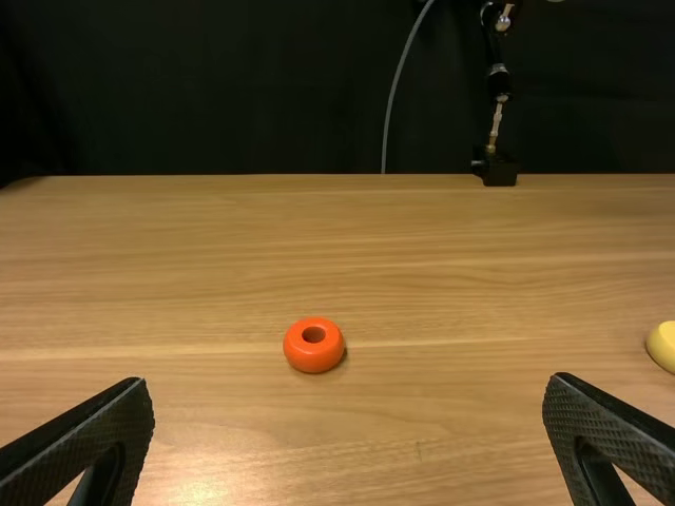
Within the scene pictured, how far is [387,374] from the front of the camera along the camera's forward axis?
0.289 m

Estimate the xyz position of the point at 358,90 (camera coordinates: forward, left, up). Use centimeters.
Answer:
(64.3, -2.6, 25.1)

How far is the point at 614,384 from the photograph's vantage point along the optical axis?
0.935 feet

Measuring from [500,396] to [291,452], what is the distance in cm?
14.1

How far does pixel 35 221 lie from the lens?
1.536 feet

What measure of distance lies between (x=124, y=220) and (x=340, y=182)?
0.919 ft

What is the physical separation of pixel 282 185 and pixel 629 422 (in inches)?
21.30

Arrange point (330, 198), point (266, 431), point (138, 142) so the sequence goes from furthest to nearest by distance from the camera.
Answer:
1. point (138, 142)
2. point (330, 198)
3. point (266, 431)

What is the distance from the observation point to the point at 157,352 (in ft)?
0.989

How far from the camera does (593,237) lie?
46.5cm

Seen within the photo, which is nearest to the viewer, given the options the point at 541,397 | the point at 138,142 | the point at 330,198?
the point at 541,397

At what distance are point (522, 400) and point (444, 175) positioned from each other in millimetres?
410

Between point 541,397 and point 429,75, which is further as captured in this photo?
point 429,75

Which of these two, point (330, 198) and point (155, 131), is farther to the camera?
point (155, 131)

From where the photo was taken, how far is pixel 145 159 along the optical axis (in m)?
0.679

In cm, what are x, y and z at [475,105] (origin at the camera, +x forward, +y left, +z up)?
(66.3, -21.6, 23.4)

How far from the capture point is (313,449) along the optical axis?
23.9 cm

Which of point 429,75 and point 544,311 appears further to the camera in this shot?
point 429,75

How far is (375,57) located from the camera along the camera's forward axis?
2.035 feet

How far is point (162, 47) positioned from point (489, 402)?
627mm

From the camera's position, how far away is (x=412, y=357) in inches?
11.92

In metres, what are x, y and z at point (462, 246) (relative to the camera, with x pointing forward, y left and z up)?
(0.443, -0.130, 0.005)

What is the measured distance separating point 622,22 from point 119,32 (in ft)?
2.481
